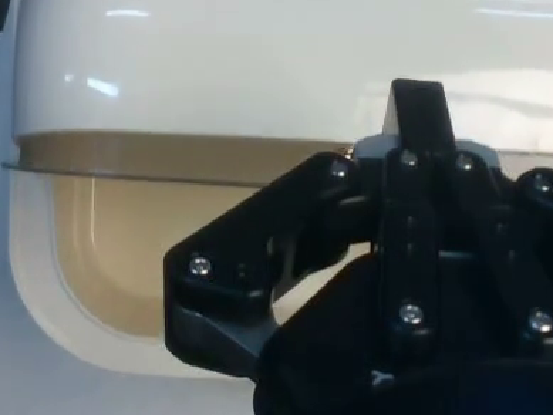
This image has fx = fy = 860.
i need the depth for the point at (309, 63)
Answer in a sentence.

The point at (309, 63) sits about 36 cm away.

distance from the point at (63, 188) to the point at (84, 320)? Tell me briefly.

Around 7 cm.

Between the point at (354, 46) and the point at (309, 63), what's the distance? Tell me briefly.

Roughly 2 cm in a straight line.

Looking at this photo, what's the depth of the point at (26, 358)? Answer in a sentence.

It's about 61 cm away.

